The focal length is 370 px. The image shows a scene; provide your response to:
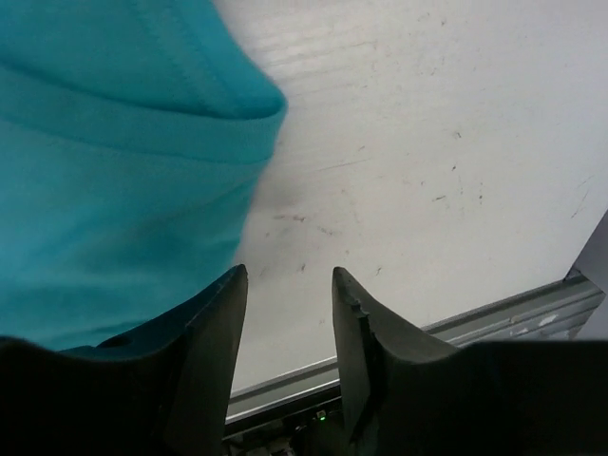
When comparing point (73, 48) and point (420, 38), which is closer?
point (73, 48)

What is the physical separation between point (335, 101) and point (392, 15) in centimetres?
3.5

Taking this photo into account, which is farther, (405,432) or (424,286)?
(424,286)

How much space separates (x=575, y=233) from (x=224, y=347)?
277mm

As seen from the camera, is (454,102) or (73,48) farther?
(454,102)

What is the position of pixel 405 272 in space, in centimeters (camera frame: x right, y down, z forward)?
(6.4, 2.4, 23.5)

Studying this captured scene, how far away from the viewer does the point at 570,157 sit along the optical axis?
0.214 meters

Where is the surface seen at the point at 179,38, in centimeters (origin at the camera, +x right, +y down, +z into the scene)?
(-3.8, -6.0, 11.3)

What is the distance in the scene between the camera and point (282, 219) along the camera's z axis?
0.176 meters

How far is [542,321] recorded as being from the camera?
0.368 metres

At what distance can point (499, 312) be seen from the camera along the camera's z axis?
0.324m

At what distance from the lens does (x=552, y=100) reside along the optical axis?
0.593ft

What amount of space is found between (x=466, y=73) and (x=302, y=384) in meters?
0.237

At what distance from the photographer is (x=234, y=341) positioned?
5.11 inches

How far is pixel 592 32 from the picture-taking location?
0.163 meters

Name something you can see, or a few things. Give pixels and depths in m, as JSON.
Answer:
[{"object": "turquoise t-shirt", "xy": [114, 189], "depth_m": 0.137}]

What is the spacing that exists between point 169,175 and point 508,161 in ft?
0.566

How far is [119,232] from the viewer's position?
14.8cm
